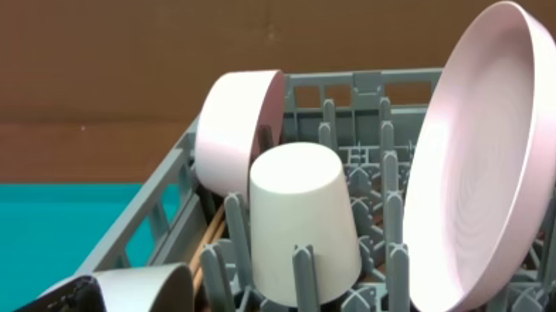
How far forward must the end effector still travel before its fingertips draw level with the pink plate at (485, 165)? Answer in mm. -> 186
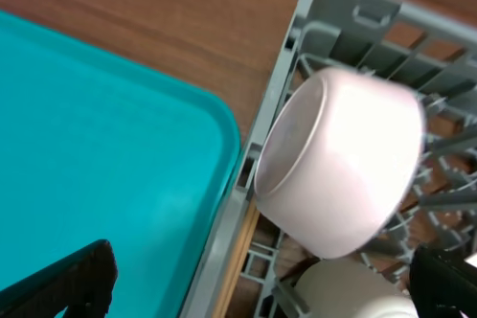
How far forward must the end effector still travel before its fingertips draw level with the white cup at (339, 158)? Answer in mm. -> 59
